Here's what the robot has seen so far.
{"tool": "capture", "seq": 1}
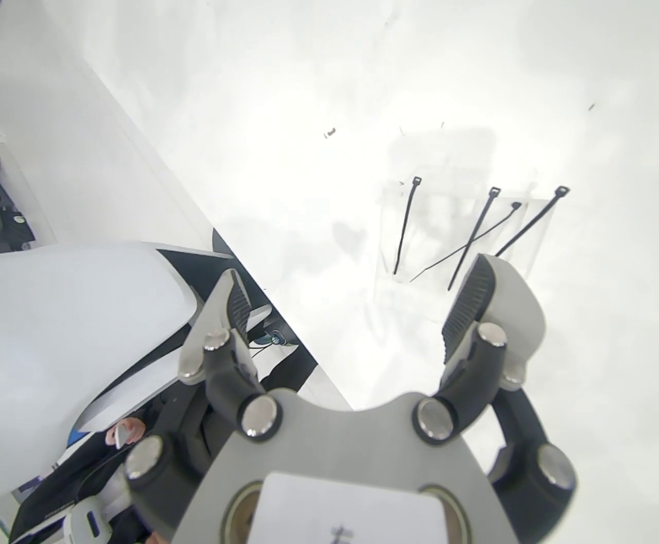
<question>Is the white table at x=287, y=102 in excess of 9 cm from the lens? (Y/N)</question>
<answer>Y</answer>
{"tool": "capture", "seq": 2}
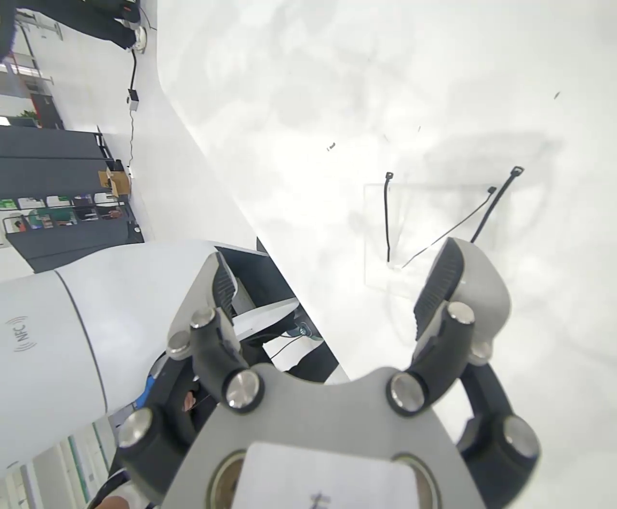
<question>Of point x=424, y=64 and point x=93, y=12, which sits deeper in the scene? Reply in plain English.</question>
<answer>Out of point x=424, y=64 and point x=93, y=12, the one further from the camera is point x=93, y=12.</answer>
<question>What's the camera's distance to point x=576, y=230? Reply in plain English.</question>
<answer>In camera coordinates, point x=576, y=230 has a depth of 13.3 cm.</answer>
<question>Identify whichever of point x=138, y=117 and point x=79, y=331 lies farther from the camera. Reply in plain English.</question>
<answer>As for point x=138, y=117 and point x=79, y=331, the farther away is point x=138, y=117.</answer>
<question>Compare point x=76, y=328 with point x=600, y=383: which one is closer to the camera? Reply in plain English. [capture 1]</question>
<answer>Of point x=76, y=328 and point x=600, y=383, the lower depth value goes to point x=600, y=383.</answer>
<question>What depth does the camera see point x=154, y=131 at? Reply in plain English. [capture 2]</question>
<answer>The camera depth at point x=154, y=131 is 248.6 cm.</answer>
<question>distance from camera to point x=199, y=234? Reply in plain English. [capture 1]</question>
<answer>The range from the camera to point x=199, y=234 is 155.9 cm.</answer>
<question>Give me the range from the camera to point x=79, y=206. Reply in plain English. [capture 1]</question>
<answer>From where the picture was taken, point x=79, y=206 is about 218.8 cm away.</answer>
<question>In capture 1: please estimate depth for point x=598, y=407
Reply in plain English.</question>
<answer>Along the camera's viewing axis, point x=598, y=407 is 17.2 cm out.</answer>
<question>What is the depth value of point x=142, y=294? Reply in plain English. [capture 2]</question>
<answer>Relative to the camera, point x=142, y=294 sits at a depth of 31.5 cm.</answer>
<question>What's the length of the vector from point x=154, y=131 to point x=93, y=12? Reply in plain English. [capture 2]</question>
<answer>The actual distance between point x=154, y=131 and point x=93, y=12 is close to 97.9 cm.</answer>
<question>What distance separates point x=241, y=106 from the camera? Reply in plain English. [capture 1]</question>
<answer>From where the picture was taken, point x=241, y=106 is about 22.8 cm away.</answer>
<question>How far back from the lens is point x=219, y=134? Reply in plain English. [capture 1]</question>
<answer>The camera sees point x=219, y=134 at a depth of 25.2 cm.</answer>
